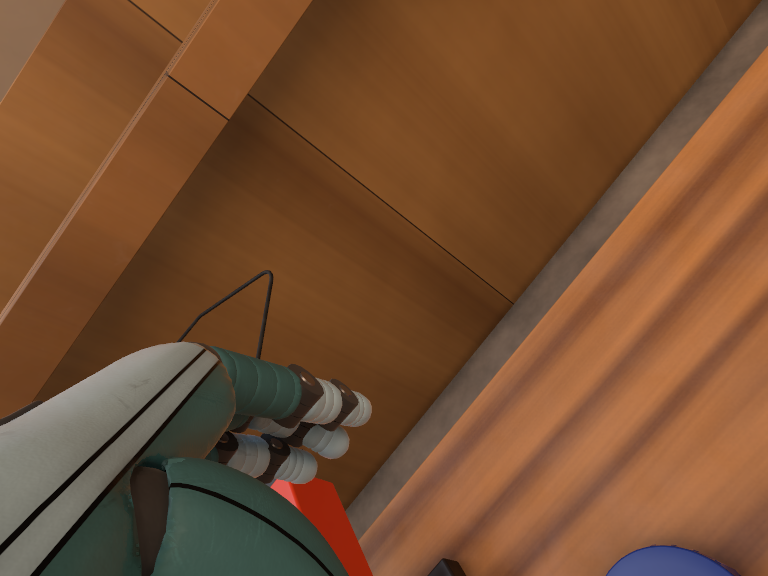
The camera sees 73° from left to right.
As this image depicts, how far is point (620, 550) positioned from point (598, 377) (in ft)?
0.348

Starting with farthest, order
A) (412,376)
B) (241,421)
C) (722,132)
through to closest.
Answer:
(412,376)
(722,132)
(241,421)

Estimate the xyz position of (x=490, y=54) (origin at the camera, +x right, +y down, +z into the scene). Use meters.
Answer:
(0.229, -0.502, 1.123)

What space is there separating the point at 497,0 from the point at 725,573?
1109 mm

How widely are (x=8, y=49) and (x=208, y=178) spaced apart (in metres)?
0.497

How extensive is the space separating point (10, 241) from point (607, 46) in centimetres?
131.7

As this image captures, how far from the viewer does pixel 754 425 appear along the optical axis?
0.281 meters

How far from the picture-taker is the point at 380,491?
1517mm

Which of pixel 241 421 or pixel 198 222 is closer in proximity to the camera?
pixel 241 421

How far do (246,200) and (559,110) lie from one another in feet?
2.532

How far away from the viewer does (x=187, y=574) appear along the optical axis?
0.221ft

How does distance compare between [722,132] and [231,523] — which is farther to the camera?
[722,132]

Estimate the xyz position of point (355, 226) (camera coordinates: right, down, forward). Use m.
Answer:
(-0.064, -0.138, 1.172)

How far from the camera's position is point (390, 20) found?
39.70 inches

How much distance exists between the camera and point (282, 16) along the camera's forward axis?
2.460 feet

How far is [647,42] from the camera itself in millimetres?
1277

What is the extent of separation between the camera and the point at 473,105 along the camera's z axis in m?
1.160

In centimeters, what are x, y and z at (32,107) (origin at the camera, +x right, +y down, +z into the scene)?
(-56.6, -29.0, 84.1)

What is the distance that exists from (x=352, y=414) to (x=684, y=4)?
151.7 centimetres

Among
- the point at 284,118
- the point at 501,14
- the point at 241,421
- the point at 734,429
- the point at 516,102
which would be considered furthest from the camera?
the point at 516,102

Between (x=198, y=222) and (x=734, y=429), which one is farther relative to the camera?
(x=198, y=222)

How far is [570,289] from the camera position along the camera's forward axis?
0.403 meters

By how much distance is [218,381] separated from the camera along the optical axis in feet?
0.347
